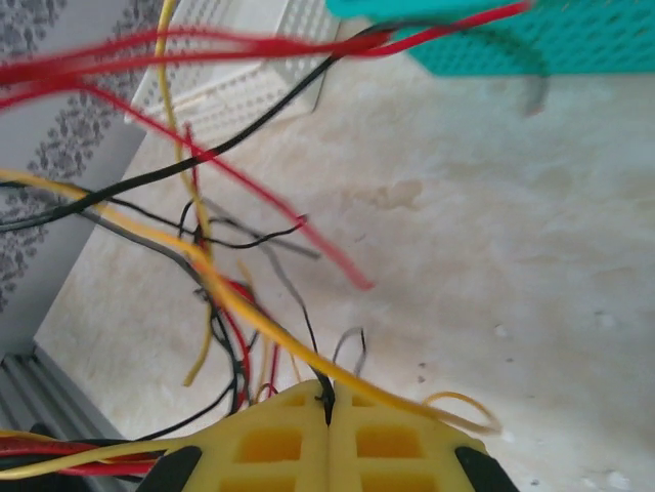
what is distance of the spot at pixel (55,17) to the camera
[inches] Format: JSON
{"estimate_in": 23.6}
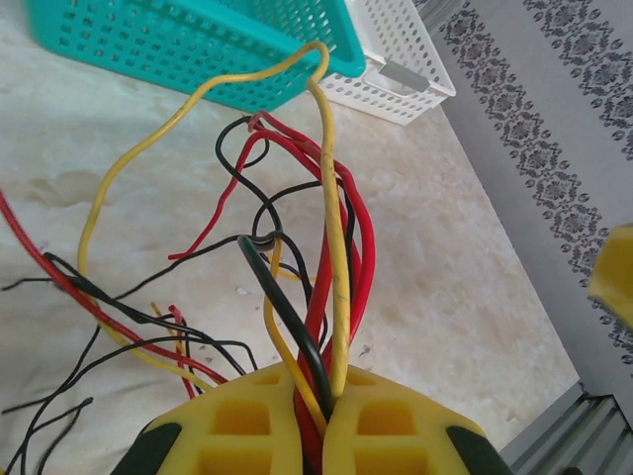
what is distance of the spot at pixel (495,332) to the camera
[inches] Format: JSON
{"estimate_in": 18.1}
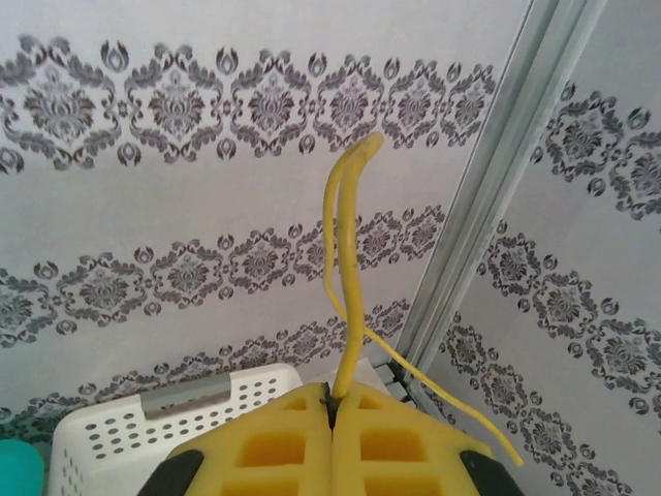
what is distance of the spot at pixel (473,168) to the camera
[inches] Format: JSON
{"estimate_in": 15.3}
